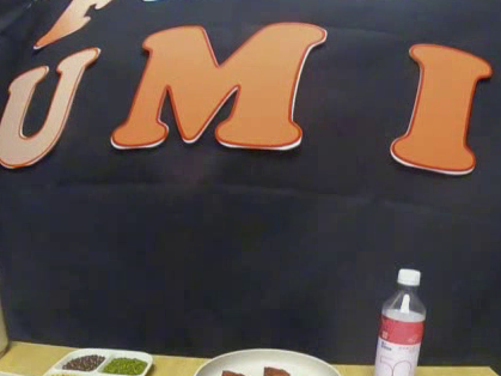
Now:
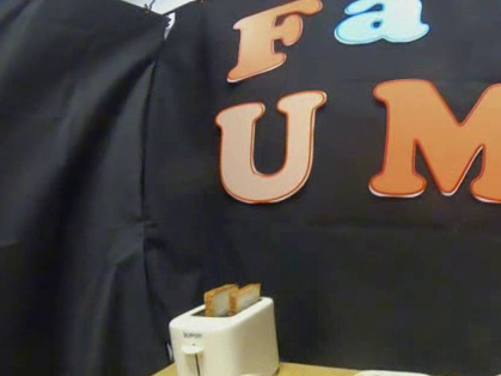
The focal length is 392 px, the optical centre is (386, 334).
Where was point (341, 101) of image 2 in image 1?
[113, 55]
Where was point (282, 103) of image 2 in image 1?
[62, 63]
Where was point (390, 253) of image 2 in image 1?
[124, 213]
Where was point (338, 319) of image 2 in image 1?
[76, 293]
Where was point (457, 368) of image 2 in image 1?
[199, 347]
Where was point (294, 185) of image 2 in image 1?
[47, 144]
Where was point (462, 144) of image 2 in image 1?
[215, 86]
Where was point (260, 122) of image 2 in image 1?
[39, 84]
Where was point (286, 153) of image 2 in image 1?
[48, 113]
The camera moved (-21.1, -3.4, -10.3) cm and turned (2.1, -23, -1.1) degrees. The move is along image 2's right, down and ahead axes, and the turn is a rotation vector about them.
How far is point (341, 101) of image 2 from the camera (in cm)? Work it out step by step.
Match in image 1: (113, 55)
Lens distortion: too large to triangulate
Depth by eye ≈ 69.9 cm
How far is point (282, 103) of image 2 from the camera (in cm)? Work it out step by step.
Match in image 1: (62, 63)
Lens distortion: too large to triangulate
Depth by eye ≈ 72.0 cm
